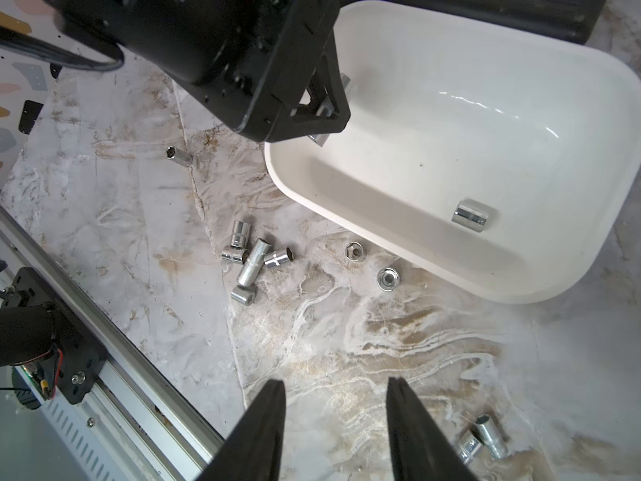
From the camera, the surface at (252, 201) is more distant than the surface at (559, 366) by 109 mm.
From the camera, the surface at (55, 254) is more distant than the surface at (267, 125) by 288 mm.
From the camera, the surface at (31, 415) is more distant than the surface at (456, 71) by 154 mm.
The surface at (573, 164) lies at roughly 200 mm from the camera.
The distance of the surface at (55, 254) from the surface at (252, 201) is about 319 mm.
